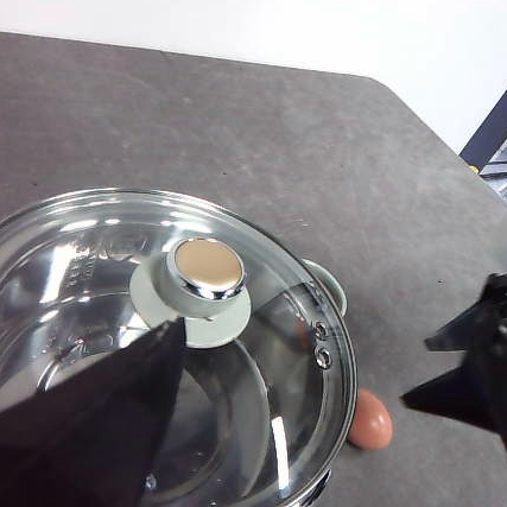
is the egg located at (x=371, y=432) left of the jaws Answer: no
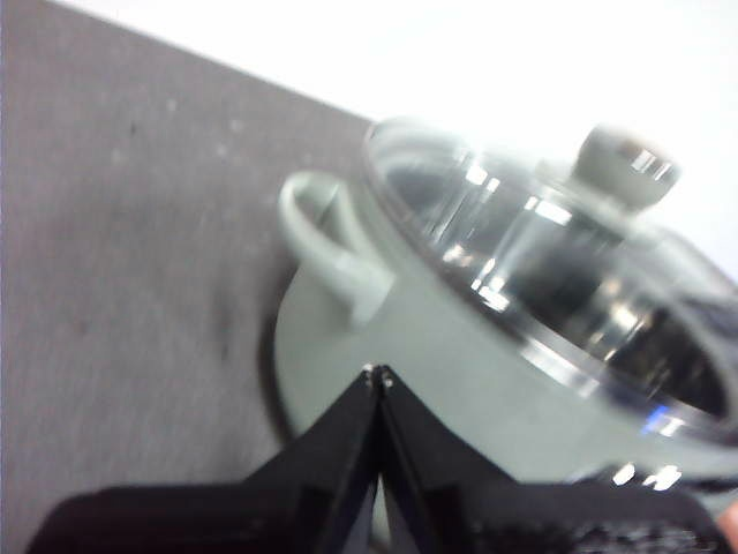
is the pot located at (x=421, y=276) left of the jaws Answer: no
